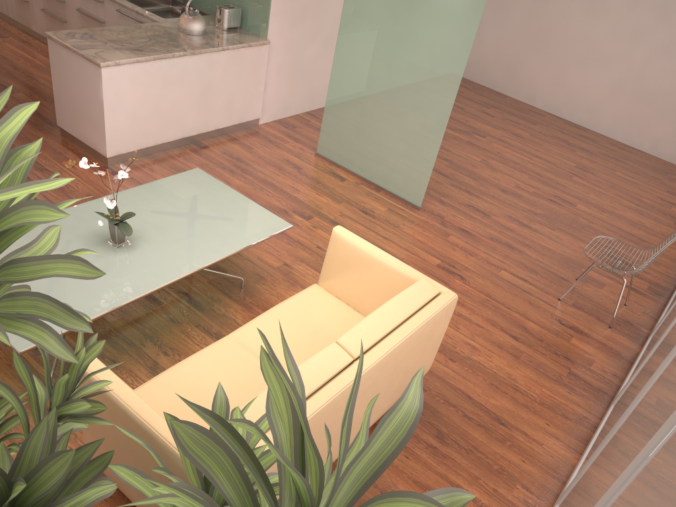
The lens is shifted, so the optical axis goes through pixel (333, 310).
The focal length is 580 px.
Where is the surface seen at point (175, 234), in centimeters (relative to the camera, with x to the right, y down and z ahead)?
(-96, -46, 355)

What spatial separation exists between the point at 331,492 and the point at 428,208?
5.03m

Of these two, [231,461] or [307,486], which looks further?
[231,461]

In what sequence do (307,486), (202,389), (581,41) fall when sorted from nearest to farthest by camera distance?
(307,486) < (202,389) < (581,41)

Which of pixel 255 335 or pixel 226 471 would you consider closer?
pixel 226 471

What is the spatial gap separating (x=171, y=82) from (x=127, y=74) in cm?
48

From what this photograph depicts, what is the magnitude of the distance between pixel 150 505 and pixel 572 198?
5.70 m

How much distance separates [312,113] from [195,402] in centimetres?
508

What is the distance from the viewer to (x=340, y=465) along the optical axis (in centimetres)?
89

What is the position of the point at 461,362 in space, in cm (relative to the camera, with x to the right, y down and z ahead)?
(87, 36, 399)

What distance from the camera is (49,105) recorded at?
19.1ft

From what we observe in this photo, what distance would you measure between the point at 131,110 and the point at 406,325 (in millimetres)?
3455

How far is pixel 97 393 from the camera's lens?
1755 mm

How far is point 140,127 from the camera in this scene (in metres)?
5.16

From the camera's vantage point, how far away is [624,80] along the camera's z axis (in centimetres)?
801

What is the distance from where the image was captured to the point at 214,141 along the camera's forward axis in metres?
5.89

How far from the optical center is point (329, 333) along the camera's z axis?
333 cm

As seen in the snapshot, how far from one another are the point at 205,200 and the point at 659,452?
319 cm

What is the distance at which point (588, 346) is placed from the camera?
4.41m

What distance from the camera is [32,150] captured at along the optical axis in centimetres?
148

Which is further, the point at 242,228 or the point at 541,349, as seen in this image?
the point at 541,349

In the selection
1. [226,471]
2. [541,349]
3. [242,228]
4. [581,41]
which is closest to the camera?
[226,471]

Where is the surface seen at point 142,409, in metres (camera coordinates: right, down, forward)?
(-0.73, 0.38, 2.21)
